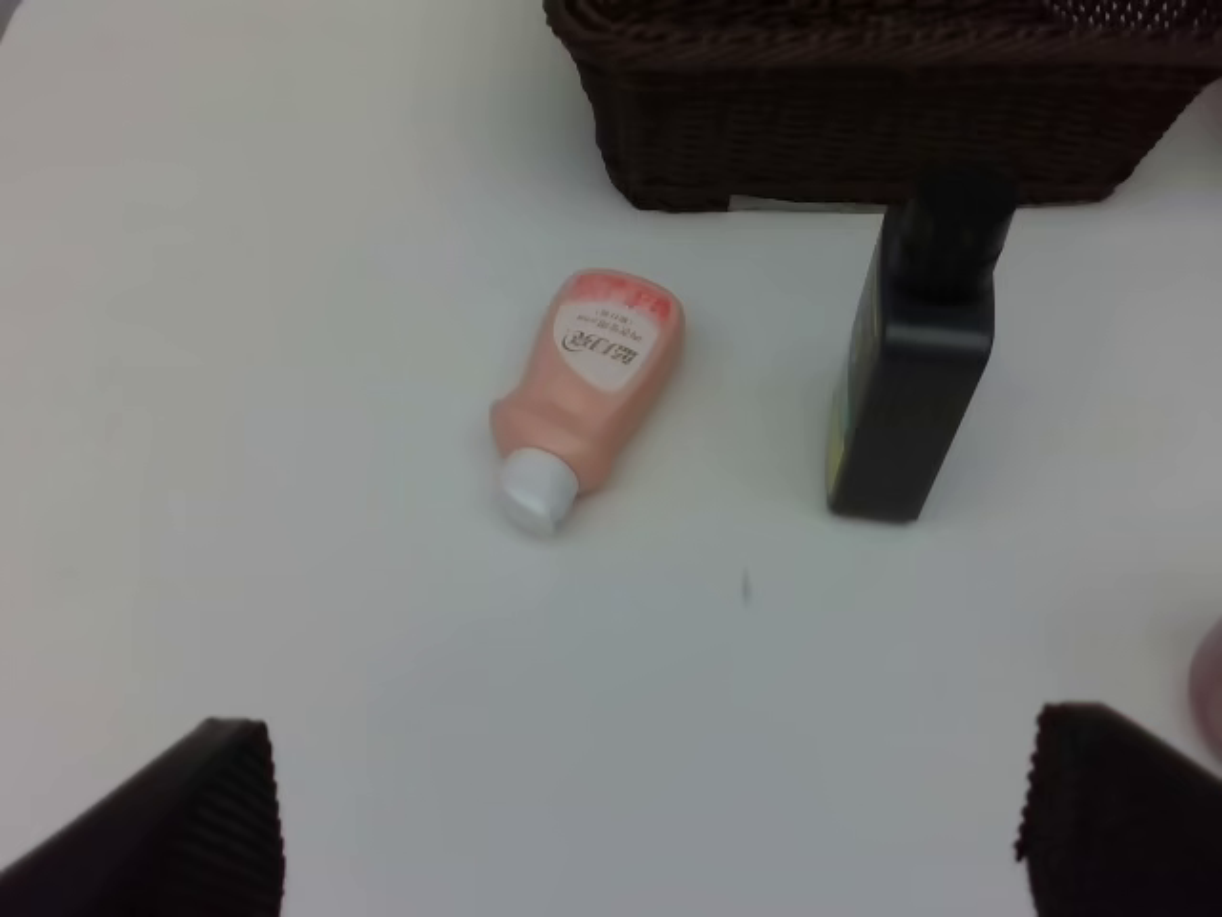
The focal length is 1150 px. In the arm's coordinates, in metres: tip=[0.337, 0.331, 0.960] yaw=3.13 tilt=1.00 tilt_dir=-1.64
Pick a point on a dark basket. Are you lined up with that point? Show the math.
Dark basket: pixel (787, 100)
Spot straight below the gripper: below the picture
Offset right in the picture ~ 0.082 m
Offset up in the picture ~ 0.340 m
Picture right, in the arm's axes = (cos(yaw), sin(yaw)) = (cos(3.13), sin(3.13)) = (-1.000, 0.012)
Picture up, in the arm's axes = (-sin(yaw), cos(yaw)) = (-0.012, -1.000)
Move = offset right * picture right + offset up * picture up = 0.082 * (-1.000, 0.012) + 0.340 * (-0.012, -1.000) = (-0.086, -0.339) m
Goal = tip + move = (0.337, 0.331) + (-0.086, -0.339) = (0.251, -0.008) m
Distance to move = sqrt((-0.086)**2 + (-0.339)**2) = 0.350 m
Lined up (within 0.02 m)? 0.350 >= 0.02, so no
